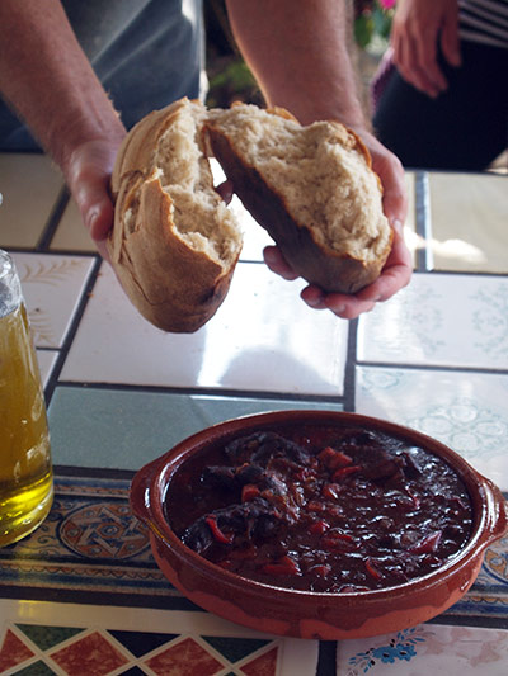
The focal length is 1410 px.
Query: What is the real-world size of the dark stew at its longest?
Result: 19.5 cm.
